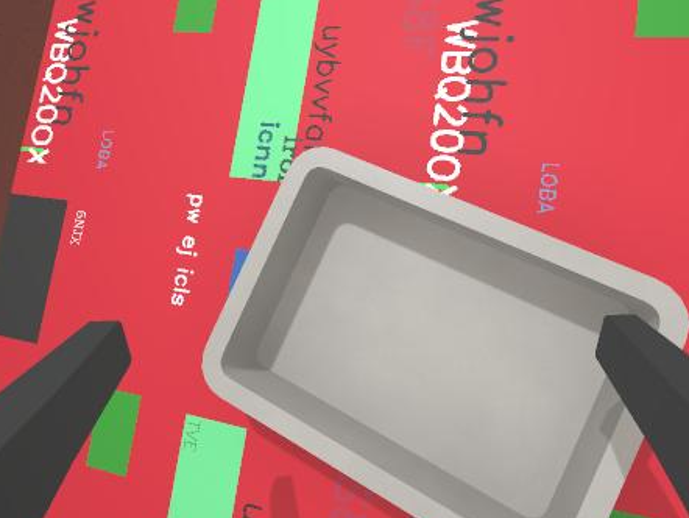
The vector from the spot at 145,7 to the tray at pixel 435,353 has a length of 20 centimetres.
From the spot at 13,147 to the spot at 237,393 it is 122 centimetres.
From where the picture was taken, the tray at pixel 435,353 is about 16 centimetres away.
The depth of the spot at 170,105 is 20 centimetres.
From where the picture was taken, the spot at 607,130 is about 15 centimetres away.
